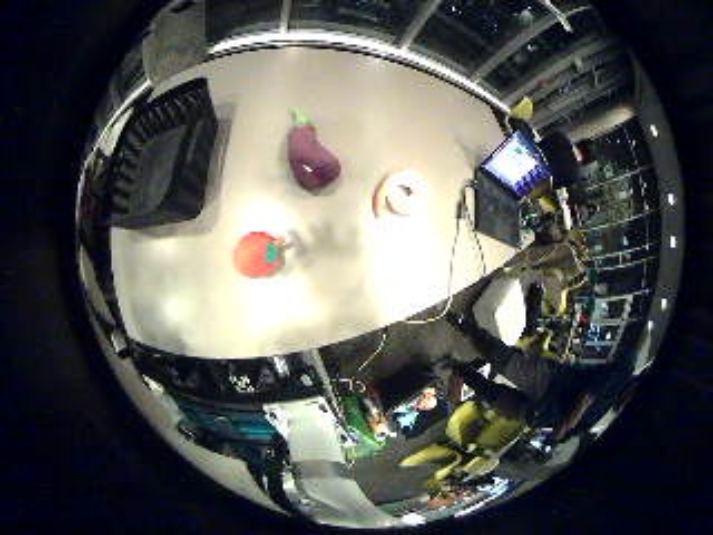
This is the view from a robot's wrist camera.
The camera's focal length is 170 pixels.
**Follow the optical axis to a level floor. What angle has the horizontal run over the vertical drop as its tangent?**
approximately 15 degrees

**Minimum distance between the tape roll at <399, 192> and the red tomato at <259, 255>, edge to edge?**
approximately 20.6 cm

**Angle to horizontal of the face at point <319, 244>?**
approximately 0 degrees

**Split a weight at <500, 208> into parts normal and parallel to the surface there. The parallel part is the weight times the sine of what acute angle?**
approximately 1 degree

